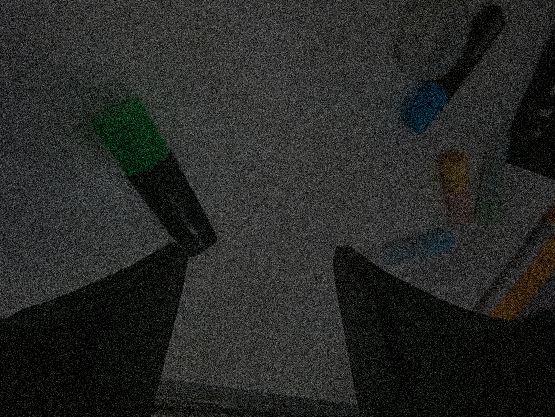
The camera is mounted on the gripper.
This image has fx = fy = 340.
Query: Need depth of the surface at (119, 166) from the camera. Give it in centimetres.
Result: 17.9 cm.
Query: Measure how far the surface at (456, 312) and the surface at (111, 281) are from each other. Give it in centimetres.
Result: 9.0 cm.
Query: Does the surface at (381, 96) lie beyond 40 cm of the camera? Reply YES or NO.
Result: NO.
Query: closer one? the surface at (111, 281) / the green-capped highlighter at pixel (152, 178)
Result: The surface at (111, 281).
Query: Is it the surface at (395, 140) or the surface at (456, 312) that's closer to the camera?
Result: The surface at (456, 312).
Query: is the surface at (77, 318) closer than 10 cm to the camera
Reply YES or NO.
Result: YES.
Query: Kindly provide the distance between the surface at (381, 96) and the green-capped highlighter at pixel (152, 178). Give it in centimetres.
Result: 17.5 cm.
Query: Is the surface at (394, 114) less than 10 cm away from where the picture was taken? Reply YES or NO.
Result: NO.
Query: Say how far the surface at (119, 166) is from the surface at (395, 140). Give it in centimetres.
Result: 21.4 cm.
